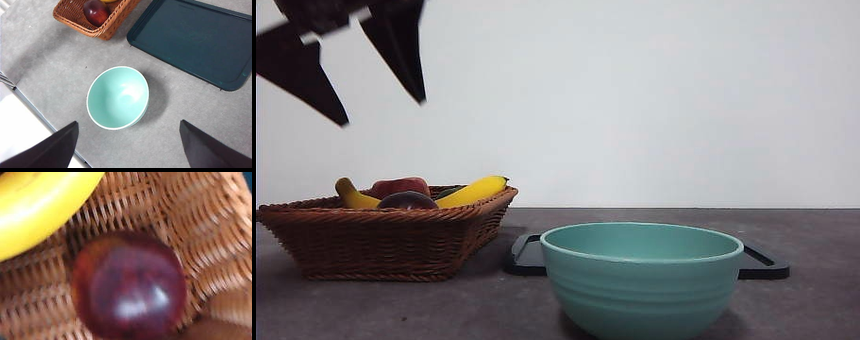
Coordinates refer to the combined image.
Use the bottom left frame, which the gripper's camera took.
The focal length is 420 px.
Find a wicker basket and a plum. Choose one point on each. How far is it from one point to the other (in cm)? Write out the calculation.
Wicker basket: pixel (240, 244), depth ≈ 23.2 cm
Plum: pixel (127, 286), depth ≈ 20.1 cm
Gap across the image ≈ 6.4 cm
Depth gap = 23.2 − 20.1 = 3.1 cm
Straight-line distance = √(gap across the image² + depth gap²) = √(6.4² + 3.1²) = 7.1 cm
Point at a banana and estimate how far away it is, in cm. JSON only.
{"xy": [35, 179], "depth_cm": 22.1}
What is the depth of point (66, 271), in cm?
25.7
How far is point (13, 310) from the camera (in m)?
0.247
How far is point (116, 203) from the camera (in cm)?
26.9
